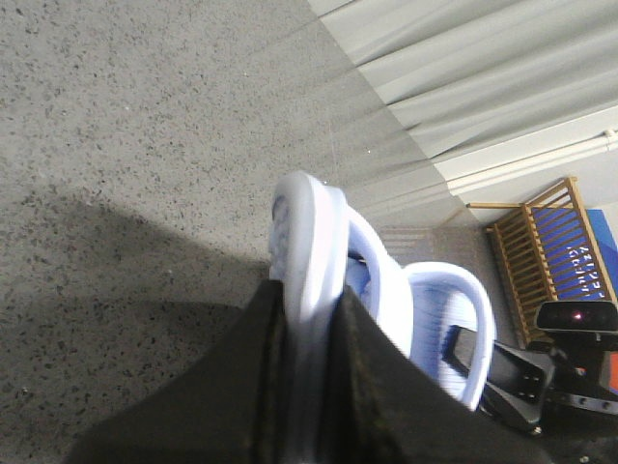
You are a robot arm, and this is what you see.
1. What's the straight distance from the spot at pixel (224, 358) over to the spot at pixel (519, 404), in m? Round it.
Straight line: 0.30 m.
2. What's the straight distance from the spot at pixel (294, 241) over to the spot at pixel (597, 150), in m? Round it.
Straight line: 1.11 m.
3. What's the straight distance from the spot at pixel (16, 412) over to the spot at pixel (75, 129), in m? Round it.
Straight line: 0.12 m.
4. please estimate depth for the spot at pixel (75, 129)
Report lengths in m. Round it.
0.22 m from the camera.
